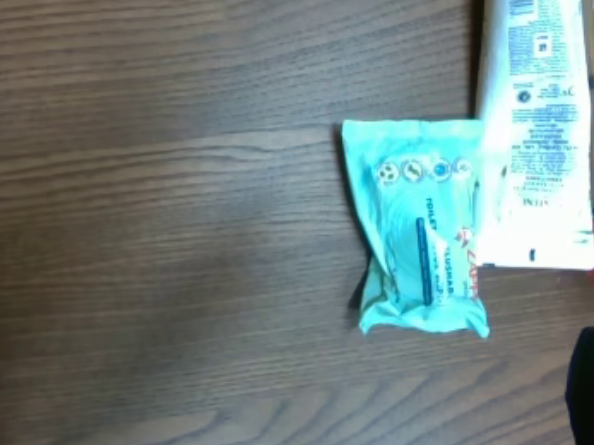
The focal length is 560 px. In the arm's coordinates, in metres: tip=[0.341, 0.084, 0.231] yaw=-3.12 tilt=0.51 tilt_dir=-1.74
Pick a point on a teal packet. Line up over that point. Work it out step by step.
Teal packet: at (411, 158)
Going straight down, the gripper lands at: (221, 234)
Error right in the image ~ 0.110 m
Error up in the image ~ 0.047 m
Image right, in the arm's axes = (cos(yaw), sin(yaw)) = (cos(-3.12), sin(-3.12)) = (-1.000, -0.022)
Image up, in the arm's axes = (-sin(yaw), cos(yaw)) = (0.022, -1.000)
Move = error right * image right + error up * image up = 0.110 * (-1.000, -0.022) + 0.047 * (0.022, -1.000) = (-0.109, -0.049) m
Goal = tip + move = (0.341, 0.084) + (-0.109, -0.049) = (0.232, 0.035) m
Distance to move = sqrt((-0.109)**2 + (-0.049)**2) = 0.120 m
Lined up before moving (within 0.02 m)? 0.120 >= 0.02, so no
